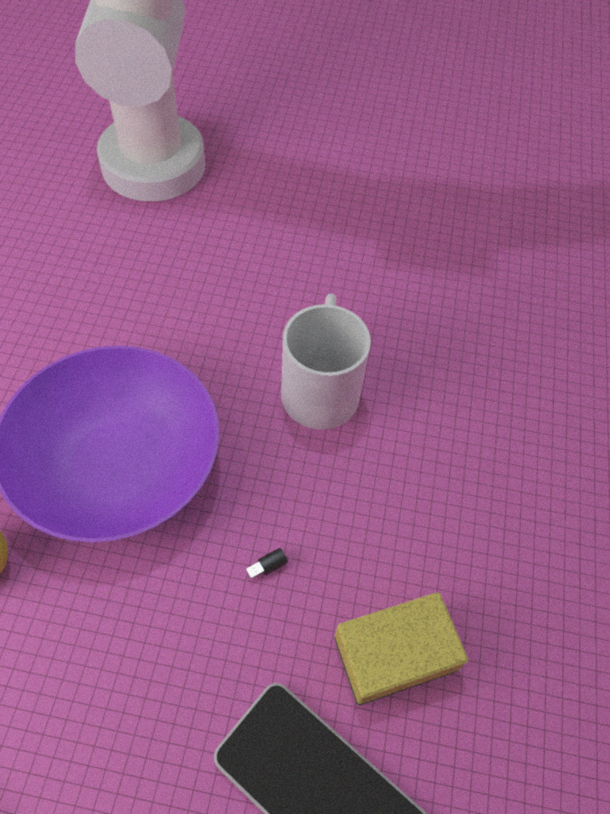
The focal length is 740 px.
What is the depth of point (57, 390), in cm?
67.0
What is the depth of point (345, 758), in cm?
54.1
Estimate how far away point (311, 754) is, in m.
0.542
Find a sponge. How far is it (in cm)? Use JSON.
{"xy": [399, 648], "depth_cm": 55.8}
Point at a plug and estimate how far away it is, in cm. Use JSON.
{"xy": [268, 563], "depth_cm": 61.0}
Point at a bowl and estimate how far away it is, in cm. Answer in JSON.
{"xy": [106, 443], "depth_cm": 67.2}
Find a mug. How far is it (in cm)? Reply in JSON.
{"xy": [323, 350], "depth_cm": 71.1}
